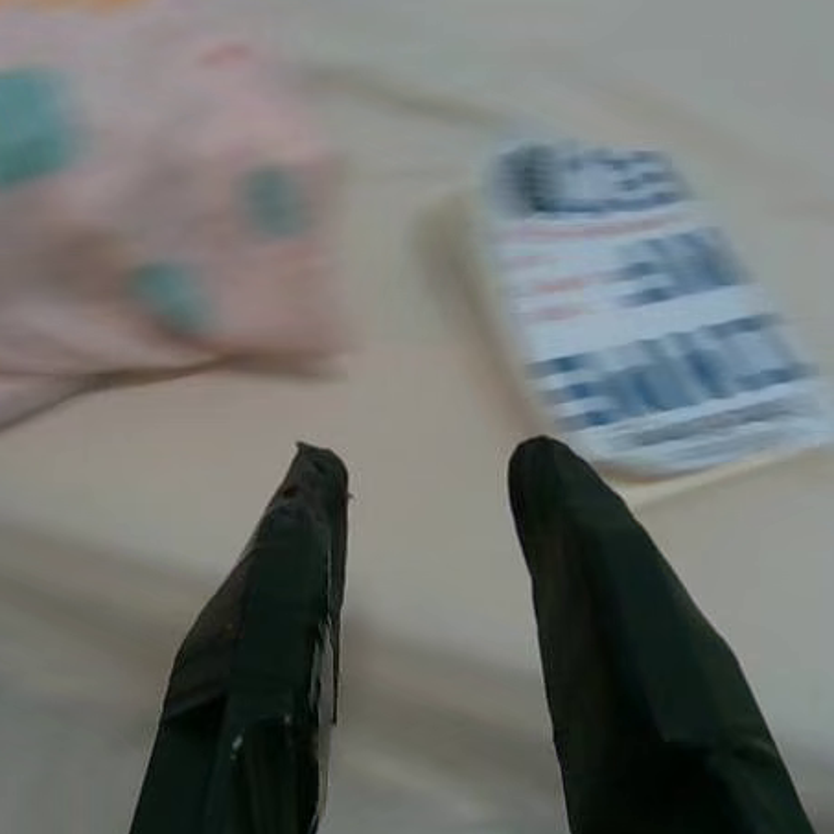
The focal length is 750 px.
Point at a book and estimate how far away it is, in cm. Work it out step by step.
Pixel: (643, 321)
Edges: (513, 148), (727, 465)
Size in the image = sqrt((727 - 513)^2 + (465 - 148)^2) = 382 px
Physical size ≈ 18.4 cm
Depth = focal length * physical size / size in the image = 750 * 18.4 / 382 = 36.1 cm
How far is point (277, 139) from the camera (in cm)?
30.8
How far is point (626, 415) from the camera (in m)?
0.335
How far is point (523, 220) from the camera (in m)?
0.377
